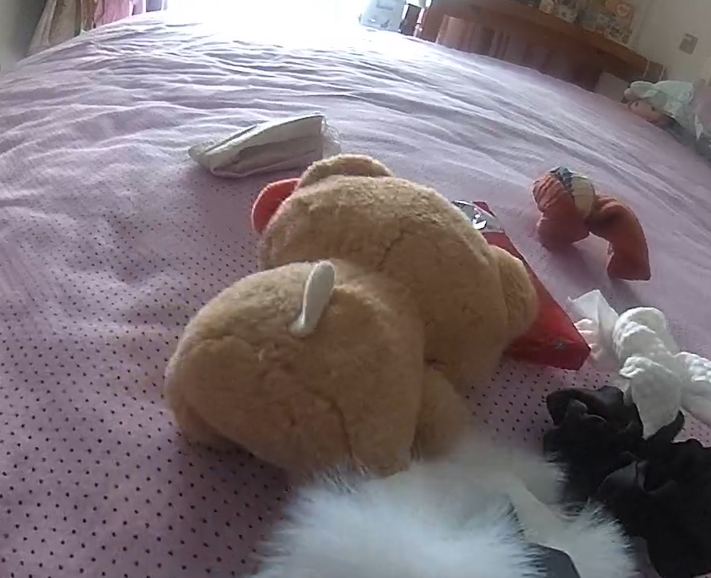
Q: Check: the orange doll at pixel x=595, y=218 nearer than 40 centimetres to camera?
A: Yes.
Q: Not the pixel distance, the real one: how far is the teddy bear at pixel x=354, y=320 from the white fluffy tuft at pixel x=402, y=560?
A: 5.4 centimetres.
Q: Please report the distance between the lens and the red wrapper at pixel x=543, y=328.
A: 17.2 centimetres.
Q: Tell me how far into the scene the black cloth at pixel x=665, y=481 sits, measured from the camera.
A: 11.7 centimetres.
